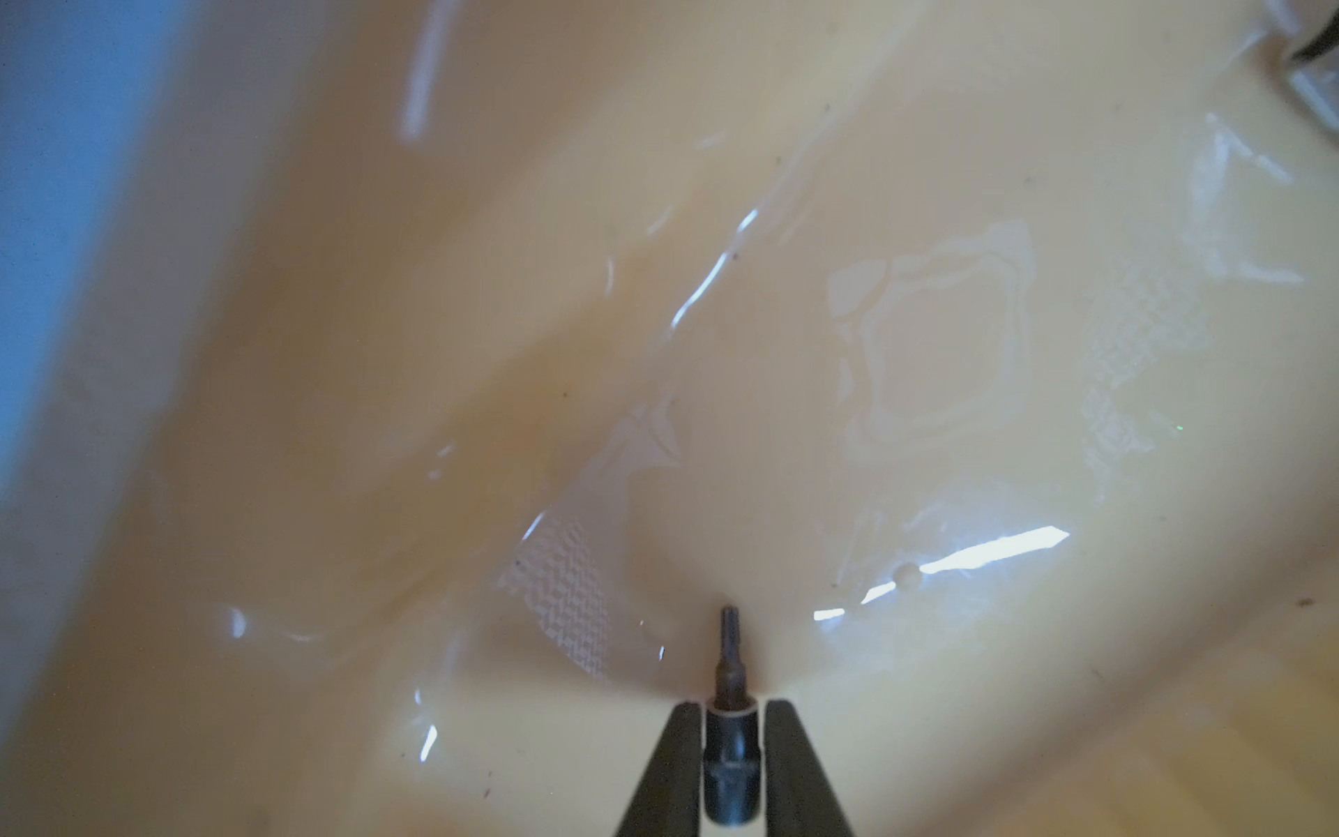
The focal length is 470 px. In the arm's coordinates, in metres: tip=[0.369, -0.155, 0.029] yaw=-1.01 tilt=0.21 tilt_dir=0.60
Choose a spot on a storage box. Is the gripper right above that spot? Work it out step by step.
Storage box: at (652, 363)
Spot straight below the gripper: (690, 662)
Error right in the image ≈ -0.006 m
Error up in the image ≈ 0.063 m
Image right, in the arm's axes = (cos(yaw), sin(yaw)) = (cos(-1.01), sin(-1.01)) = (0.532, -0.847)
Image up, in the arm's axes = (-sin(yaw), cos(yaw)) = (0.847, 0.532)
Move = error right × image right + error up × image up = -0.006 × (0.532, -0.847) + 0.063 × (0.847, 0.532) = (0.050, 0.039) m
Goal = tip + move = (0.369, -0.155) + (0.050, 0.039) = (0.419, -0.116) m
Length of the move = √(0.050² + 0.039²) = 0.063 m
Lined up (within 0.02 m)? 0.063 ≥ 0.02, so no
